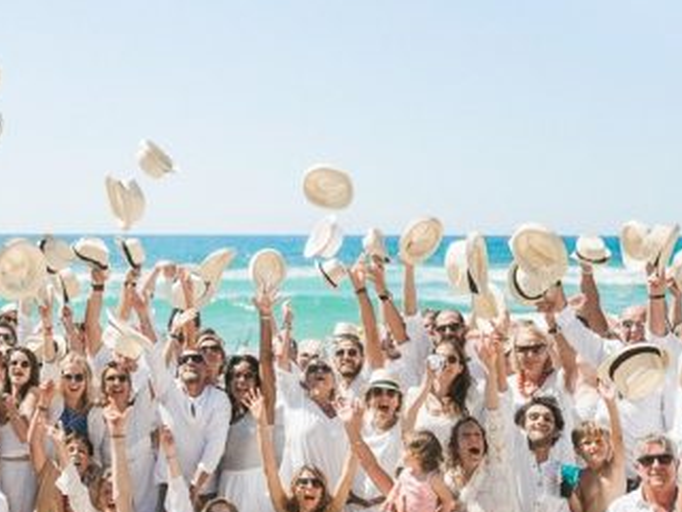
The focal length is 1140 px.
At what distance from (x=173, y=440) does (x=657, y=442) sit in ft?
10.1

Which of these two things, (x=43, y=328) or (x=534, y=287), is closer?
(x=534, y=287)

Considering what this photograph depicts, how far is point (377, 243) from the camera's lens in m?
9.13

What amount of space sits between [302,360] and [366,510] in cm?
181

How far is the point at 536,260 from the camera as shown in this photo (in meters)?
7.61

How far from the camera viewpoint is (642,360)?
22.9 feet

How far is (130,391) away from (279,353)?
2313 mm

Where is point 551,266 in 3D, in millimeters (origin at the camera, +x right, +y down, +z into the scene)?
(1326, 63, 7655)

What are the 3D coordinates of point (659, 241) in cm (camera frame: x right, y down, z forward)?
(232, -12, 894)

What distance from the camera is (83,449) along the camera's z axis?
7514 mm

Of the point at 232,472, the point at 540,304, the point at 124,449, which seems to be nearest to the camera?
the point at 124,449

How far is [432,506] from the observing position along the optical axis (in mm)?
6964

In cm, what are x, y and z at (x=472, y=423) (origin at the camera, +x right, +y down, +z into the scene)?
(78, 102, 717)

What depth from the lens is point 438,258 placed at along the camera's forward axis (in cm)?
6696

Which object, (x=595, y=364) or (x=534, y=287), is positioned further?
(x=595, y=364)

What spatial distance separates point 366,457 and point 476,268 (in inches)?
58.7

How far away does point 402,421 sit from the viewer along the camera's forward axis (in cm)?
768

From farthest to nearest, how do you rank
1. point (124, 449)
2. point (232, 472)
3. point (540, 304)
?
1. point (540, 304)
2. point (232, 472)
3. point (124, 449)

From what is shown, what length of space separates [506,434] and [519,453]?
0.15m

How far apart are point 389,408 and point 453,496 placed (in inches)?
29.5

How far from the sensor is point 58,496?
24.6 ft

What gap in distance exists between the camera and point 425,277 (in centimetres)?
5344

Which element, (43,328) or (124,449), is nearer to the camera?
(124,449)
